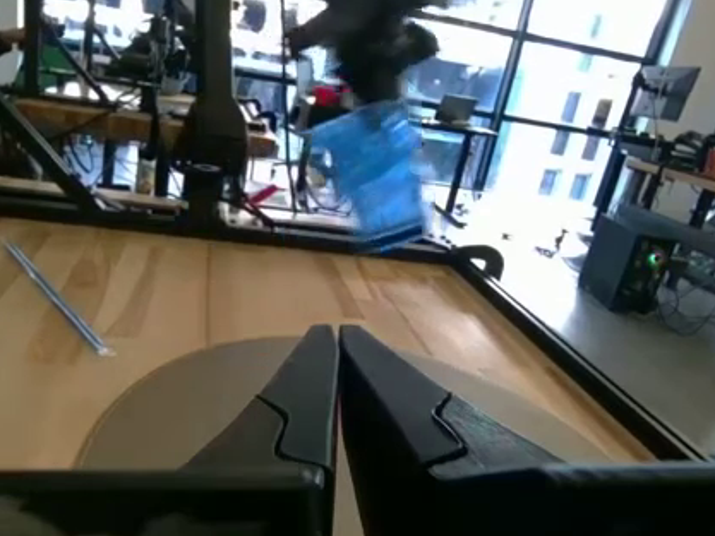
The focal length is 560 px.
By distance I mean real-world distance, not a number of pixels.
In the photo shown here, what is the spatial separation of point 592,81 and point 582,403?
453.5 cm

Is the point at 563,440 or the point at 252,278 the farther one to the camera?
the point at 252,278

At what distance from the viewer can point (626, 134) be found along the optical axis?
3.983m

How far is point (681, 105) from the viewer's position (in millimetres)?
3725

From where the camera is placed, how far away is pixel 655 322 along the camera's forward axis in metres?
3.439

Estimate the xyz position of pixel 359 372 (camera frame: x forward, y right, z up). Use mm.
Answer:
(87, 0, -16)

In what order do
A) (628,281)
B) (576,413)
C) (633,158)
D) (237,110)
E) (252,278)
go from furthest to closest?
(633,158) → (628,281) → (237,110) → (252,278) → (576,413)

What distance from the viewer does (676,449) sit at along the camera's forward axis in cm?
45.2

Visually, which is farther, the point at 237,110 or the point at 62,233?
the point at 237,110

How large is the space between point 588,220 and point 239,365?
452.2 centimetres

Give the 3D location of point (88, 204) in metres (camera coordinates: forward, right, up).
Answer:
(0.679, -0.345, 0.081)

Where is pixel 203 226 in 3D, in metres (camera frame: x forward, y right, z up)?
(0.724, -0.206, 0.055)

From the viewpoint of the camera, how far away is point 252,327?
1.712ft

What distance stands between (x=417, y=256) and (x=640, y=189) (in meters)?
3.567

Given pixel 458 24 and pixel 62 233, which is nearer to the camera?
pixel 62 233

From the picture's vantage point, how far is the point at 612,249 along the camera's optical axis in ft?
11.578

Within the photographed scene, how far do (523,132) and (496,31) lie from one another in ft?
2.576

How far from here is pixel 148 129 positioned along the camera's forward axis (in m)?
1.510

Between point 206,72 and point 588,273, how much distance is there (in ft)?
11.271

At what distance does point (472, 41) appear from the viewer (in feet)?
13.710

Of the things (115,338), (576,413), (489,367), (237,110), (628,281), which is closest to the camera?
(115,338)

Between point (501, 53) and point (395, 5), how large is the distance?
13.657ft

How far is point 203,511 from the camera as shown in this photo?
0.033 metres
